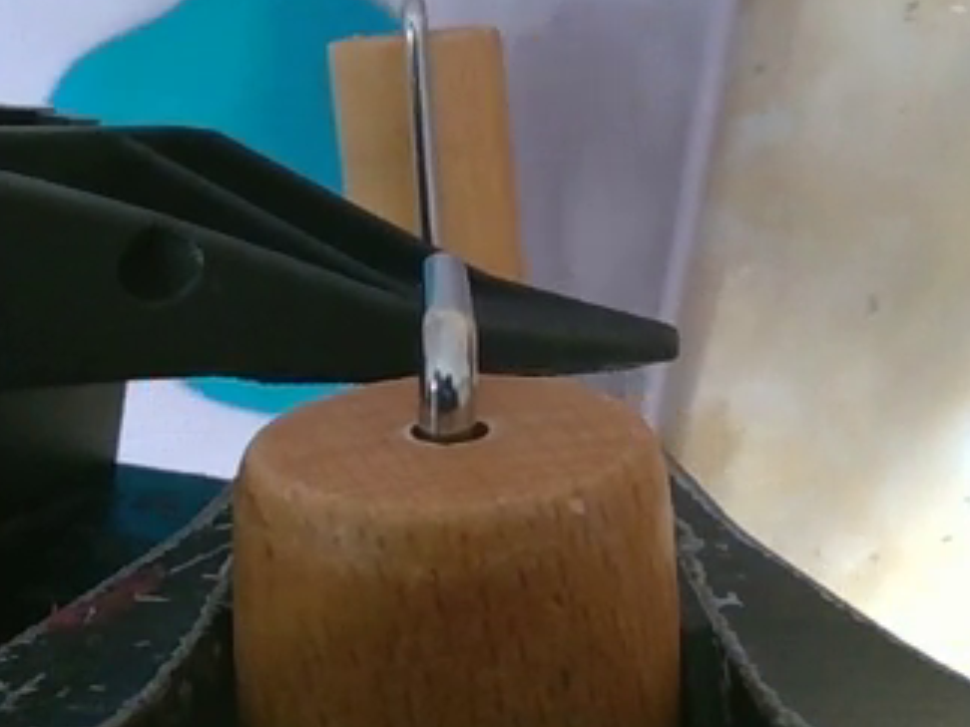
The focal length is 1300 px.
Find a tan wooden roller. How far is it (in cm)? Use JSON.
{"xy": [459, 698], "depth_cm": 8.0}
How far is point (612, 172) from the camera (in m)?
0.25
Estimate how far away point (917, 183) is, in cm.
23.1
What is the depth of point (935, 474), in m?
0.24
